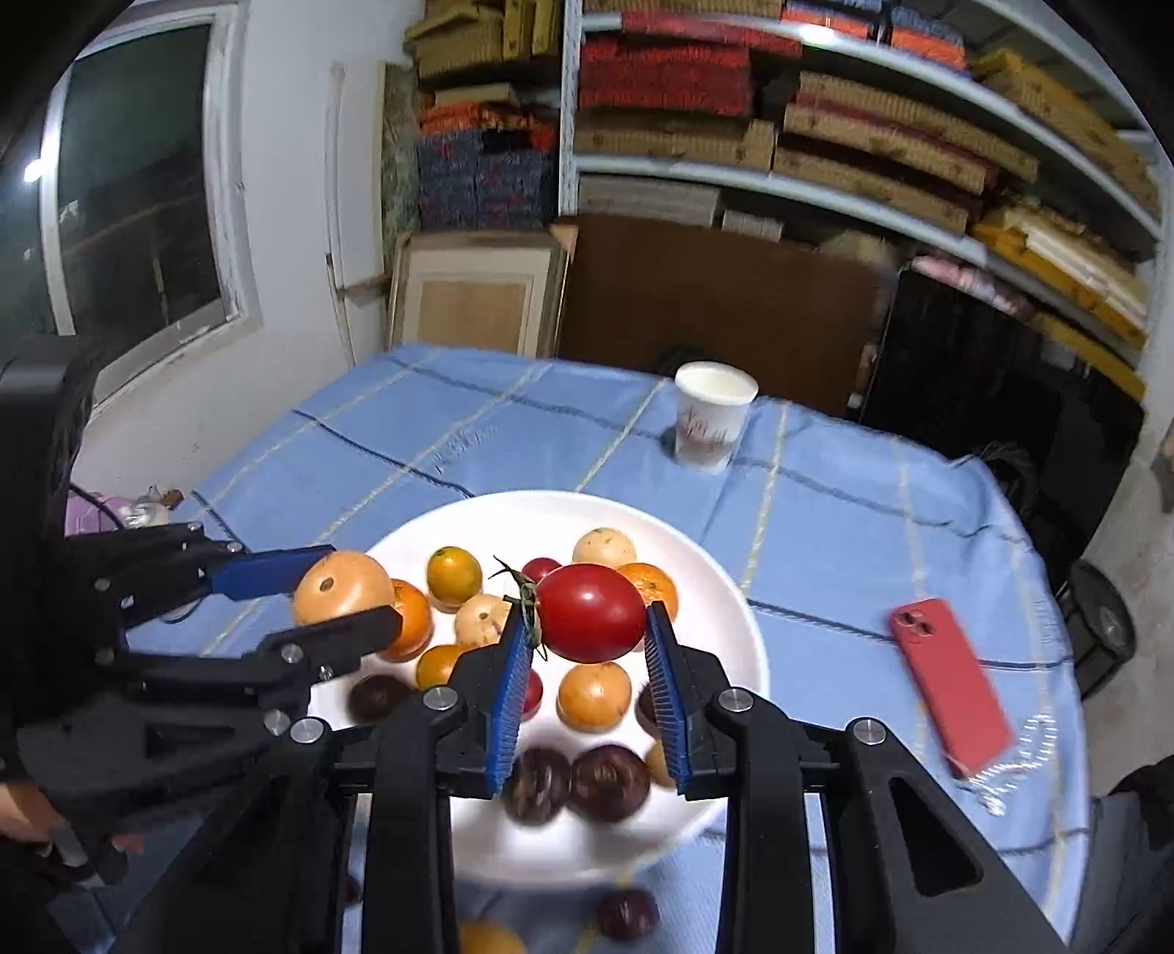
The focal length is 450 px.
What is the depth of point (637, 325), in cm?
116.2
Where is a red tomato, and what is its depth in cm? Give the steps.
Location: (592, 612)
Edges: (540, 618), (645, 607)
Size in the image = √((645 − 540)² + (618 − 607)²) = 106 px
True size ≈ 2.7 cm
Distance = focal length × true size / size in the image = 450 × 2.7 / 106 = 11.5 cm
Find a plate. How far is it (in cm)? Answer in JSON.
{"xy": [704, 573], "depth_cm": 27.9}
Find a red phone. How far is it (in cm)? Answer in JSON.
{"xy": [950, 682], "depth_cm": 22.6}
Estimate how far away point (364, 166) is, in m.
1.019
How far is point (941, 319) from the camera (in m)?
0.758
